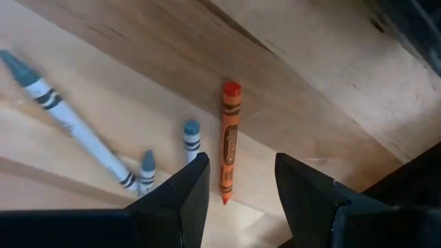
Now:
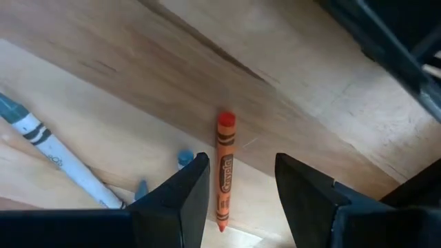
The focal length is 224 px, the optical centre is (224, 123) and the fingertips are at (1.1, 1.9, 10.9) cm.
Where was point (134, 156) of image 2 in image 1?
[141, 126]
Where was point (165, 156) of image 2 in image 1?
[171, 125]
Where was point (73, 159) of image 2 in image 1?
[83, 126]
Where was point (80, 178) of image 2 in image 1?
[90, 146]
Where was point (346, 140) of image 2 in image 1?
[350, 116]
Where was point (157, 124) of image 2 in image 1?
[164, 93]
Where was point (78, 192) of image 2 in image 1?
[88, 160]
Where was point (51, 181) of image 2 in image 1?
[62, 148]
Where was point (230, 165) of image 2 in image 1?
[234, 136]
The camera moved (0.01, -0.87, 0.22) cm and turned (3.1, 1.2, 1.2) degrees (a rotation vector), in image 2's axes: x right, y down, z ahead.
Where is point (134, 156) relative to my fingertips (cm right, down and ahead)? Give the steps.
In image 1: (141, 126)
Lens distortion: small
Corrected for the turn = (141, 126) rotated by (-3.1, -1.2, -1.2) degrees = (136, 140)
Shift in y = 140 - 156 = -16 px
Pixels from centre = 140 - 123 = 17 px
Depth = (focal length * move down - pixels from centre * move ahead) / shift = (224 * (-0.87) - 17 * 0.22) / (-16) = (-194.88 - 3.74) / (-16) = -198.62 / (-16) = 12.4 cm
Right of the camera = (x - centre x) * depth / focal length = (134 - 224) * 12.4 / 224 = -5.0 cm
Down from the camera = (y - centre y) * depth / focal length = (156 - 123) * 12.4 / 224 = 1.8 cm
From the fingertips = (right, down, depth) - fingertips = (-5.0, 1.8, 12.4) - (1.1, 1.9, 10.9) = (-6.1, -0.1, 1.5) cm
Is that point where the fingertips would close? no
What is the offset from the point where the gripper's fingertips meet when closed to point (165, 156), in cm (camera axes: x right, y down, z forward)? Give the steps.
In image 1: (171, 125)
Lens distortion: small
Corrected for the turn = (171, 125) rotated by (-3.1, -1.2, -1.2) degrees = (166, 138)
Shift in y = 138 - 156 = -18 px
Pixels from centre = 138 - 123 = 15 px
Depth = (focal length * move down - pixels from centre * move ahead) / shift = (224 * (-0.87) - 15 * 0.22) / (-18) = (-194.88 - 3.3) / (-18) = -198.18 / (-18) = 11.0 cm
Right of the camera = (x - centre x) * depth / focal length = (165 - 224) * 11.0 / 224 = -2.9 cm
Down from the camera = (y - centre y) * depth / focal length = (156 - 123) * 11.0 / 224 = 1.6 cm
From the fingertips = (right, down, depth) - fingertips = (-2.9, 1.6, 11.0) - (1.1, 1.9, 10.9) = (-4.0, -0.3, 0.1) cm
Is that point where the fingertips would close? maybe
